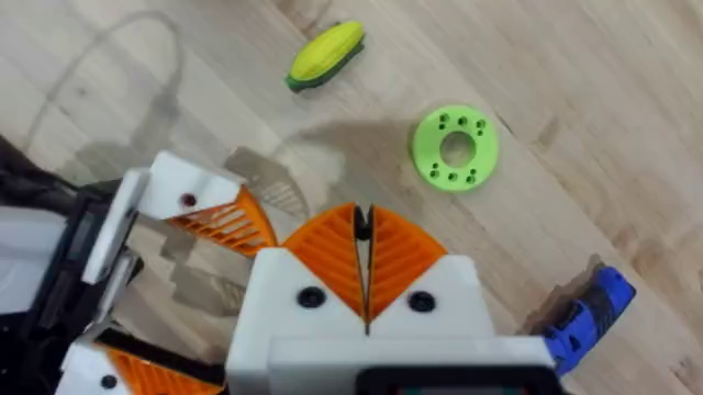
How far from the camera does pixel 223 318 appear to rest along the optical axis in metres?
0.44

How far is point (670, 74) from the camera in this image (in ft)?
1.41

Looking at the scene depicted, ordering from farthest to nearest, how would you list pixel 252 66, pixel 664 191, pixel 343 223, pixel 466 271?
pixel 664 191
pixel 252 66
pixel 343 223
pixel 466 271

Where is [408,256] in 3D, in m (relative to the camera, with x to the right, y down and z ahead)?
(0.021, 0.026, 0.163)

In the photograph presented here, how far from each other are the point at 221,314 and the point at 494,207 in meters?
0.32

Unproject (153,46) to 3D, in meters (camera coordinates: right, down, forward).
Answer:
(-0.201, -0.143, 0.397)

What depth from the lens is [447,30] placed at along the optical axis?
1.347 ft

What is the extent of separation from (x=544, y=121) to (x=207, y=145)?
0.35 meters

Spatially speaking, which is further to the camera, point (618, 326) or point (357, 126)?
point (618, 326)

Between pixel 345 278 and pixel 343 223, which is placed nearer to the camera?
pixel 345 278

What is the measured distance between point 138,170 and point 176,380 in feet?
0.46

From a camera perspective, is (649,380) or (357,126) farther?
(649,380)

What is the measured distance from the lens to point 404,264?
6.23 inches

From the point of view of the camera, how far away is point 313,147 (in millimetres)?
419

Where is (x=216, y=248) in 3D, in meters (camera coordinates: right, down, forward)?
(-0.149, 0.061, 0.429)

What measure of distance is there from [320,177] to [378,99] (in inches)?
3.99

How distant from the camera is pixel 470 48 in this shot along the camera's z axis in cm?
41.4

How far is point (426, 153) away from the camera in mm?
406

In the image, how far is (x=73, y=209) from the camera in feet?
0.74

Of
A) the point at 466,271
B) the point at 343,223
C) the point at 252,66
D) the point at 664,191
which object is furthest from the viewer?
the point at 664,191

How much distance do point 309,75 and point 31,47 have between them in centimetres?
27.4

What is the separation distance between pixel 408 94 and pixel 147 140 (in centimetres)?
27.1

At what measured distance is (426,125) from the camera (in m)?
0.40
